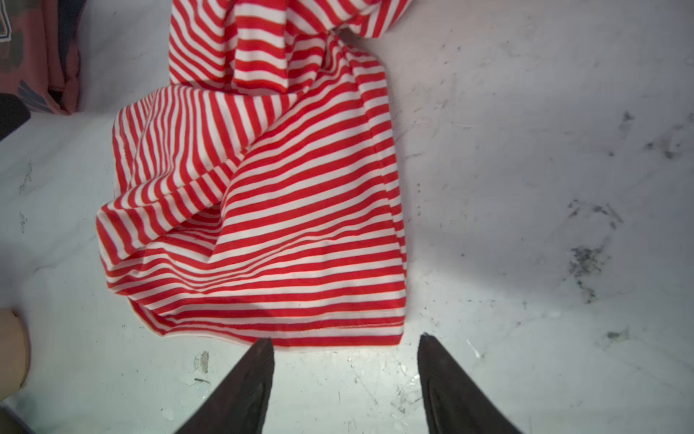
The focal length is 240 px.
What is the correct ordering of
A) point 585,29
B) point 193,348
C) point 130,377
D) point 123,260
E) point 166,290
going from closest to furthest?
point 585,29
point 123,260
point 166,290
point 193,348
point 130,377

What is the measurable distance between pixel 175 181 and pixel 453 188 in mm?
172

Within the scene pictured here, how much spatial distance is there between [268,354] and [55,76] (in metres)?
0.37

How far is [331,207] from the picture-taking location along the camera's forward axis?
0.15m

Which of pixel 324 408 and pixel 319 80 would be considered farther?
pixel 324 408

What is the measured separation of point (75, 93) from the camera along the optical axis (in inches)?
10.63

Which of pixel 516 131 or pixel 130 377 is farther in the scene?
pixel 130 377

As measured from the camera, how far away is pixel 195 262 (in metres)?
0.16

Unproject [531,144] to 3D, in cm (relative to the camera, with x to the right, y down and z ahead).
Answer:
(10.4, -3.4, 13.4)

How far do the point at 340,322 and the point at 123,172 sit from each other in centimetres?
21.3

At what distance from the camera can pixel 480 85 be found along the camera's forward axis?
0.468ft

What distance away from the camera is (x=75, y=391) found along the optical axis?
0.909ft

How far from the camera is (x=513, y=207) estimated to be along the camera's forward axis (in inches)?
5.40

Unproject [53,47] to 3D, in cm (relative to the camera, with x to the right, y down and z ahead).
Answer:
(-30.1, -15.8, 25.3)

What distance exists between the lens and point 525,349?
13.5 centimetres

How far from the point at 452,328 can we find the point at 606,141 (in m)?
0.12

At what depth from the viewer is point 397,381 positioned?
6.23 inches
